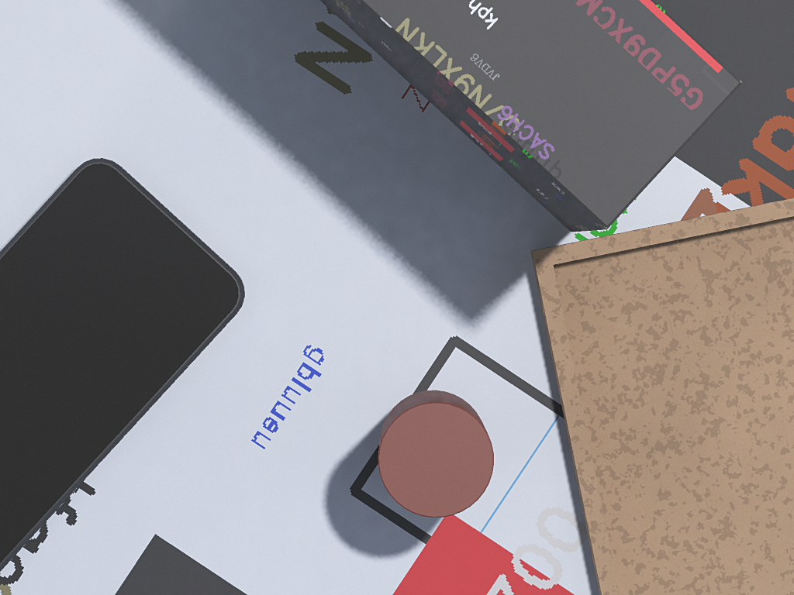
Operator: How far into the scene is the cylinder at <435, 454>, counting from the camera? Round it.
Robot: 1.09 m.
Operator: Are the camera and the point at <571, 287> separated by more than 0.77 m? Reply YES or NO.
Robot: YES.
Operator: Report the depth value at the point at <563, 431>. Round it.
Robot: 1.18 m.
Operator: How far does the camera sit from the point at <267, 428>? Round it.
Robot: 1.18 m.
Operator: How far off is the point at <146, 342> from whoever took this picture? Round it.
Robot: 1.17 m.
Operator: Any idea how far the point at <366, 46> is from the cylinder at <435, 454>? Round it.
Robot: 0.17 m.
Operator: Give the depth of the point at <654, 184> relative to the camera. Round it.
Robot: 1.18 m.
